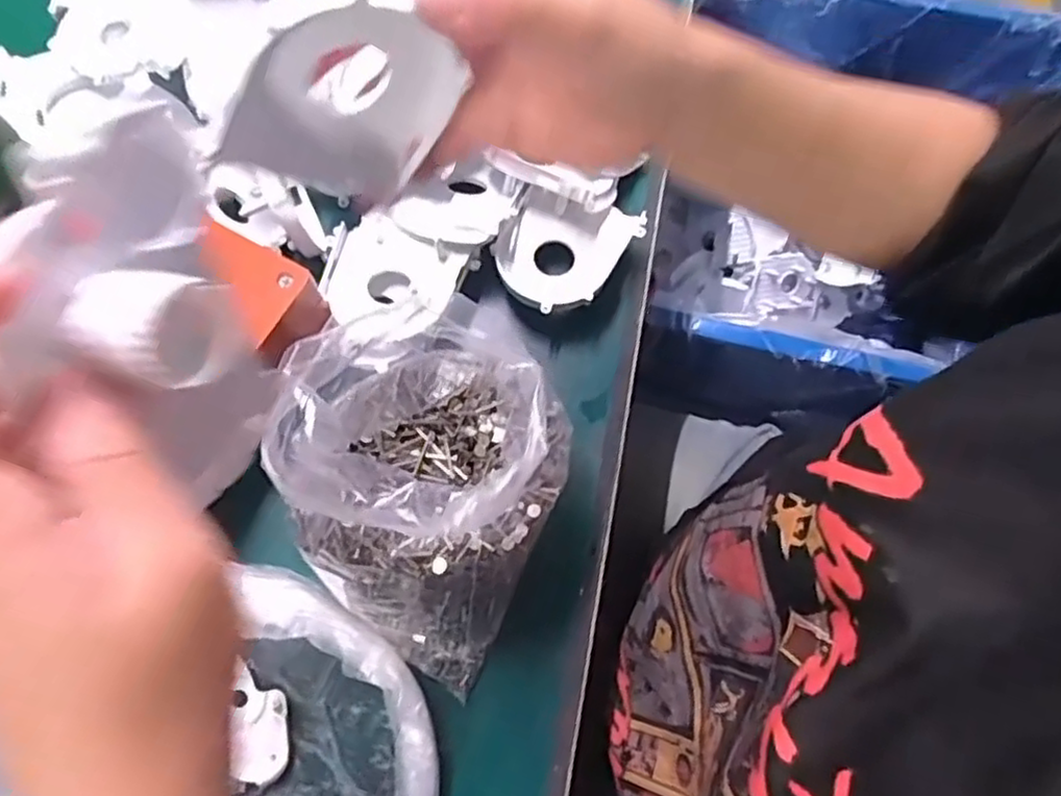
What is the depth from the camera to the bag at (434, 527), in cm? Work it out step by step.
Edge pixels: (481, 331), (355, 614)
Physical span parallel to the image plane ≈ 13.7 cm
Apparent span = √((481 - 355)² + (614 - 331)²) = 310 px
Focal length ≈ 720 px
Depth = focal length · physical span / apparent span = 720 · 13.7 / 310 = 31.8 cm
